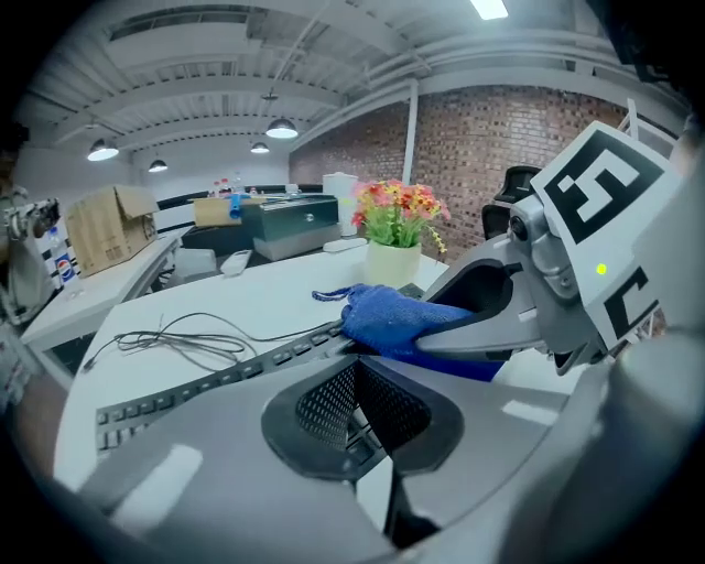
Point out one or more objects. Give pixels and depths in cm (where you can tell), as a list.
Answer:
- cloth [398,321]: 12.5 cm
- keyboard [198,384]

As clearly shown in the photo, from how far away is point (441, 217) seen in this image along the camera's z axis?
1.836 m

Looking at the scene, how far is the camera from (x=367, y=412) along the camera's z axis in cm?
9.1

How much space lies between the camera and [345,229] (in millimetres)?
602

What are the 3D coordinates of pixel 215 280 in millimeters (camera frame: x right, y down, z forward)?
(-288, 4, 283)

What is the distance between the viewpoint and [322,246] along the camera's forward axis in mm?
477

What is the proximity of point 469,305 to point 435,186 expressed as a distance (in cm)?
216.9

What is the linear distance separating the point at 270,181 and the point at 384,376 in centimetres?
602.9

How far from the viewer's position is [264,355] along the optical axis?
0.135 m

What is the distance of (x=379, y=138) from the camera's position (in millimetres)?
2140

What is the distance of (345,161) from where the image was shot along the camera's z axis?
2.899m

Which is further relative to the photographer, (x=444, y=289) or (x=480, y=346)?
(x=444, y=289)

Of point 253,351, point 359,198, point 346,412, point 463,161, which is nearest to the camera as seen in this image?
point 346,412

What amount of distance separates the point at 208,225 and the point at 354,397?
595 mm

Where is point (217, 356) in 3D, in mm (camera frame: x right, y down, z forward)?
(-159, 90, 149)

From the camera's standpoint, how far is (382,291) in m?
0.146

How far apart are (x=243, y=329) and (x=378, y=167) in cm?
288.5

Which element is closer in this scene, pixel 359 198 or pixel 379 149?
pixel 359 198
